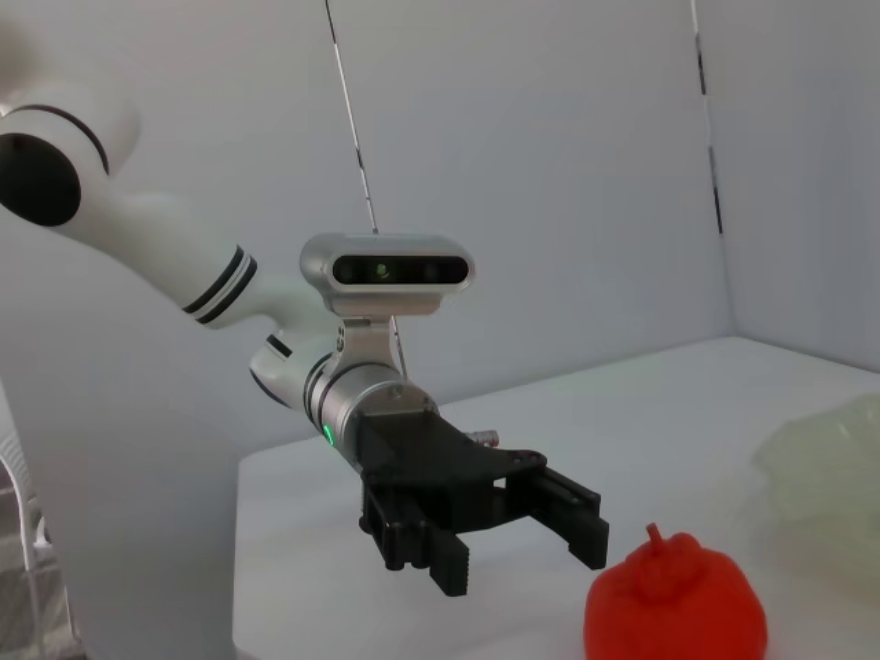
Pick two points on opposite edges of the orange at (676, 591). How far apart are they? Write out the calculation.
Actual span ≈ 7.9 cm
Edge pixels: (589, 591), (754, 591)
Span in the image = 754 - 589 = 165 px
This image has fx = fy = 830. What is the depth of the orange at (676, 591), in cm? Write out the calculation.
Depth = focal length * actual span / span in the image = 830 * 7.9 / 165 = 39.7 cm
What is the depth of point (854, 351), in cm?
81.3
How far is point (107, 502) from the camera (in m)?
0.878
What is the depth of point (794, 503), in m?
0.493
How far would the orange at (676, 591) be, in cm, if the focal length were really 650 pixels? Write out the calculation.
Depth = focal length * actual span / span in the image = 650 * 7.9 / 165 = 31.1 cm
